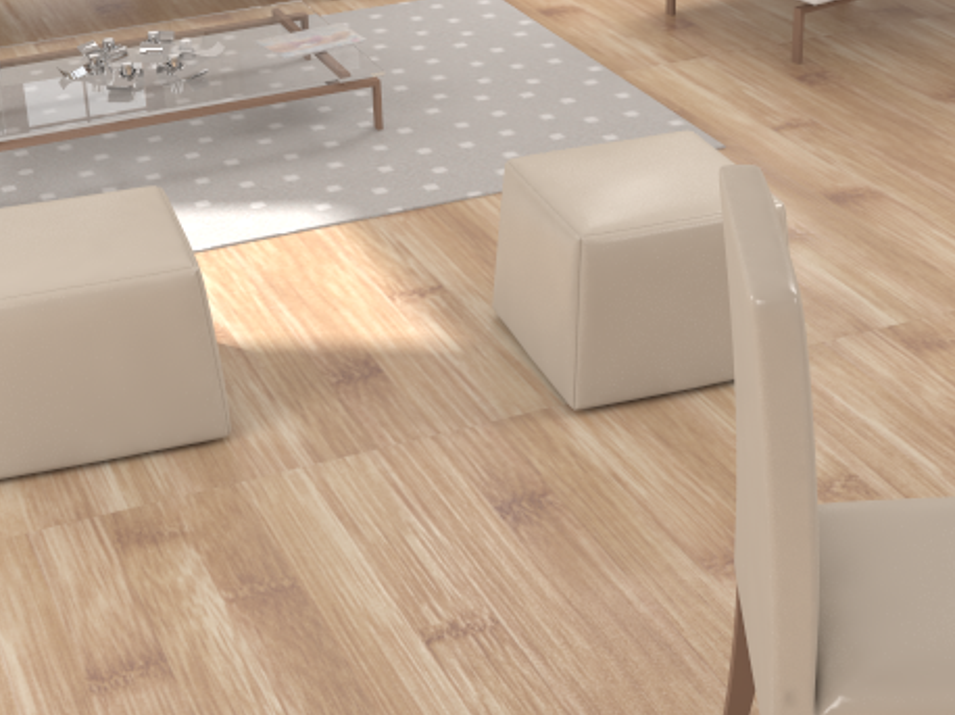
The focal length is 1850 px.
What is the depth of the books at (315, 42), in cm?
529.2
